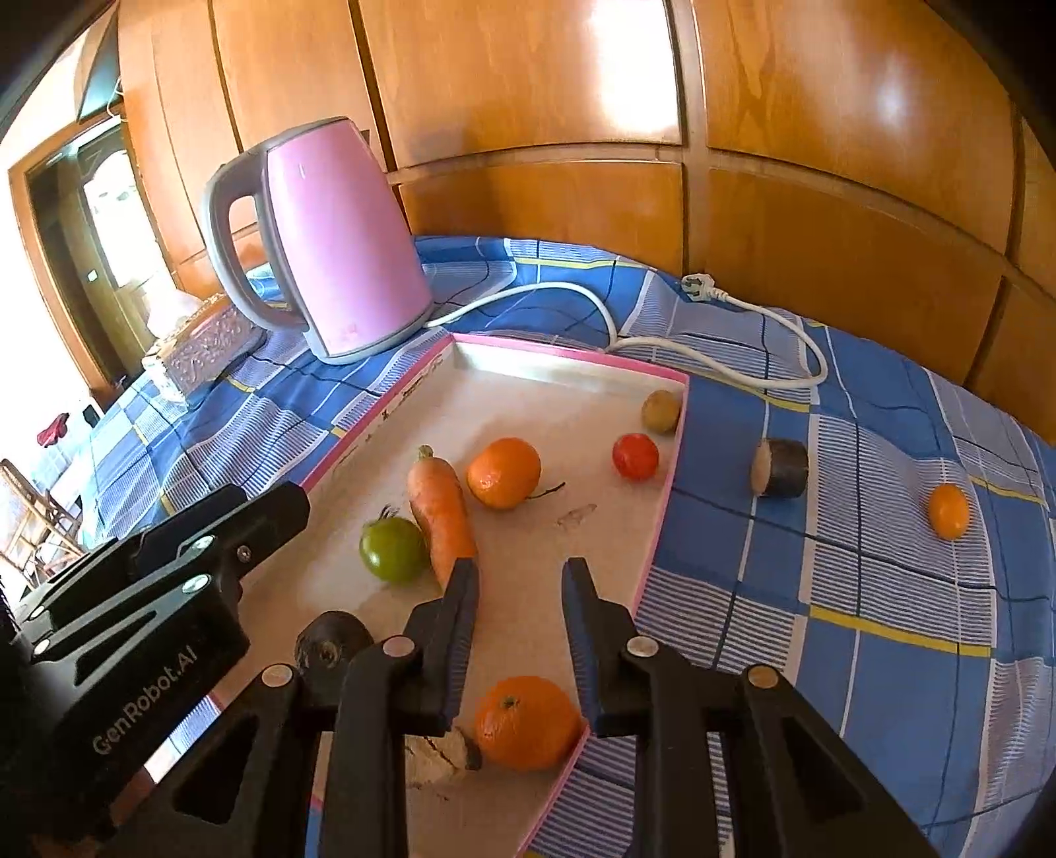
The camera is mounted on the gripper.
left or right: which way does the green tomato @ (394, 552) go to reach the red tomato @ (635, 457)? right
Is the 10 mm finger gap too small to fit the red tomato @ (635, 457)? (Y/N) Y
